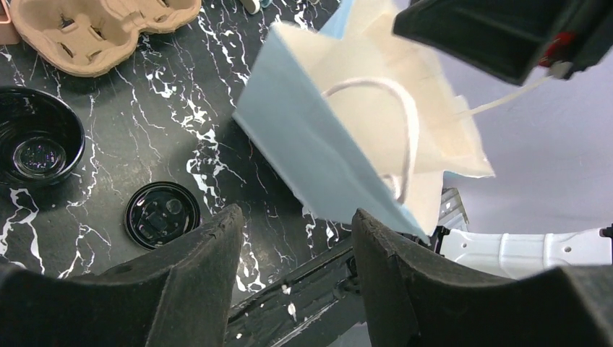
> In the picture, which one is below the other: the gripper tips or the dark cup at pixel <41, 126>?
the gripper tips
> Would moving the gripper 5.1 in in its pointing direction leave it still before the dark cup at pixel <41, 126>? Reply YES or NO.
YES
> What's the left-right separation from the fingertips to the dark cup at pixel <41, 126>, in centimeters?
left: 27.1
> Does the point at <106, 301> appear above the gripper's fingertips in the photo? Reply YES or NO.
NO
